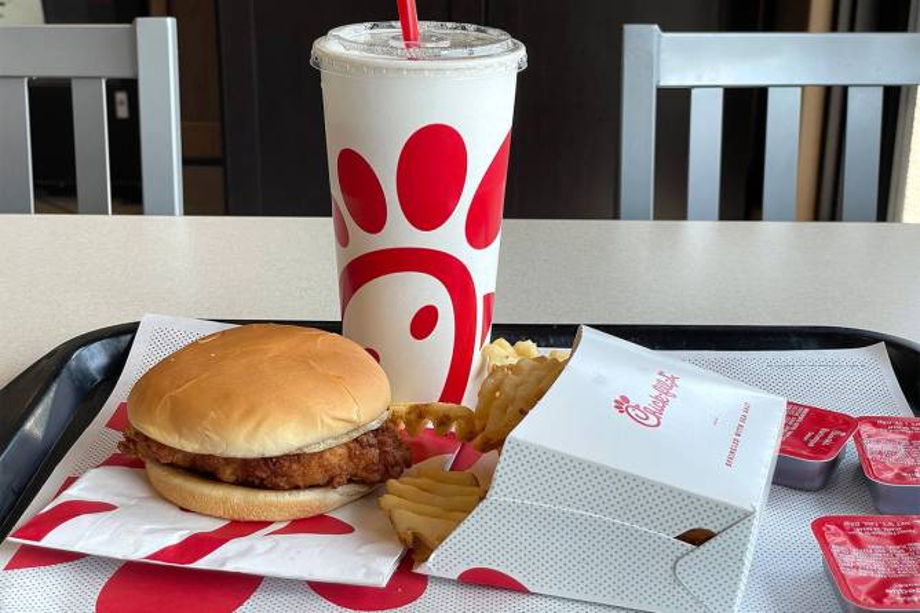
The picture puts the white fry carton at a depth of 0.65 m.
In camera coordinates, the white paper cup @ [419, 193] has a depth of 0.78 m.
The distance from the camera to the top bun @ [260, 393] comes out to 0.70 m.
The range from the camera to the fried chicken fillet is 0.70 m.
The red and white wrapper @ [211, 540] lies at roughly 0.68 m from the camera.
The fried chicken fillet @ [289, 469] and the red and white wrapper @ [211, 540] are 0.04 m apart.
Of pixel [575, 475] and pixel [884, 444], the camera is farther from pixel [884, 444].
